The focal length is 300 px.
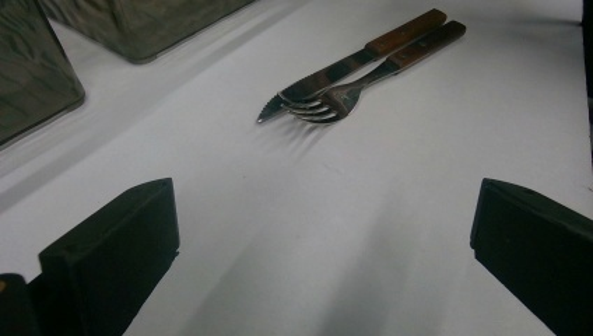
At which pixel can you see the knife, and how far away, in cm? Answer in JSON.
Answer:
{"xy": [348, 62], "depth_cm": 20.9}

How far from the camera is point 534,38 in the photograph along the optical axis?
0.904ft

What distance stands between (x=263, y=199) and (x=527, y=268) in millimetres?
103

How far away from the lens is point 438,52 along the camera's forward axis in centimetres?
24.1

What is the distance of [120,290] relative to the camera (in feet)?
0.22

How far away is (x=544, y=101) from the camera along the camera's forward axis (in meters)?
0.22

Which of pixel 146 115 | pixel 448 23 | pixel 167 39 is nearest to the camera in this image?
pixel 146 115

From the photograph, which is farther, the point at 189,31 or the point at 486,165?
the point at 189,31

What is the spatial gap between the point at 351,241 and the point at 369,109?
90 millimetres

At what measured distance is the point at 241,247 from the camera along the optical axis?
128 mm

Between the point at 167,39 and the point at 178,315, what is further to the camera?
the point at 167,39

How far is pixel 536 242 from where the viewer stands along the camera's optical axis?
0.200ft

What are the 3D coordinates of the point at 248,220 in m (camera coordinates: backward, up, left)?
(-0.136, -0.023, 0.022)

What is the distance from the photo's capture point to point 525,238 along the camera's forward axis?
0.207 ft

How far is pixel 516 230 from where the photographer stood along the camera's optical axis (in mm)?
65

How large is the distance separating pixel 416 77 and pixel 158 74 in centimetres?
17.4

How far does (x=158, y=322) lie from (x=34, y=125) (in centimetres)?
11.9

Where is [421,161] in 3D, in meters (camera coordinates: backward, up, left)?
(-0.169, 0.004, -0.070)
